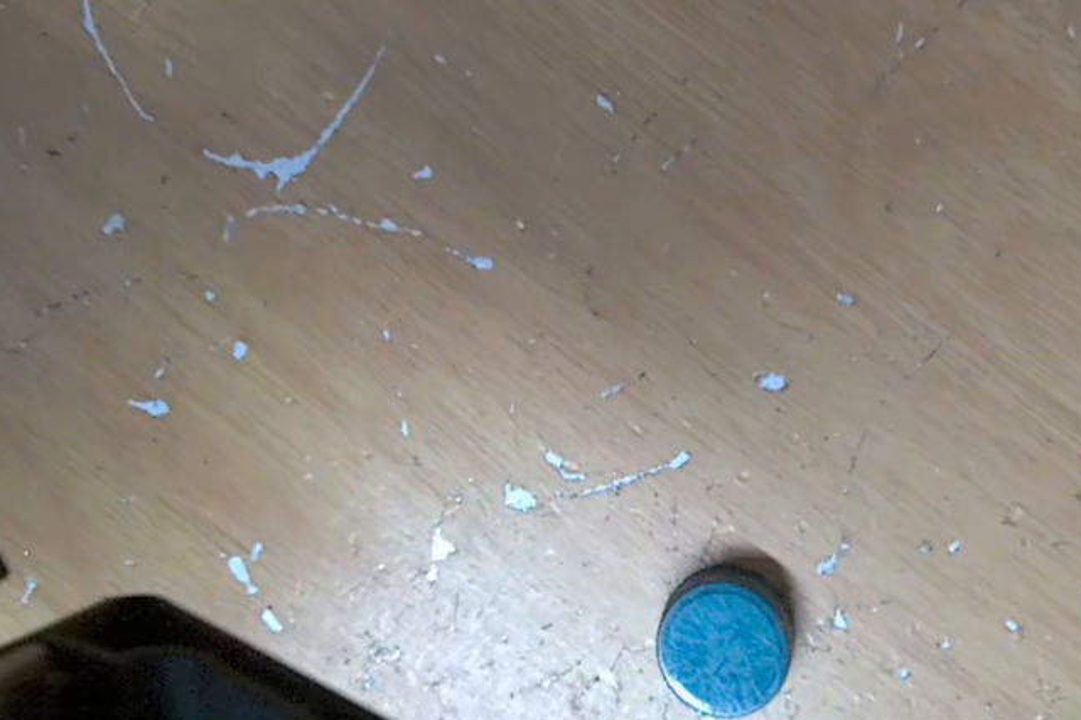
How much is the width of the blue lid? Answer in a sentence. The width across the blue lid works out to 3.1 centimetres.
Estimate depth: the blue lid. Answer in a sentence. The range from the camera to the blue lid is 27.3 centimetres.
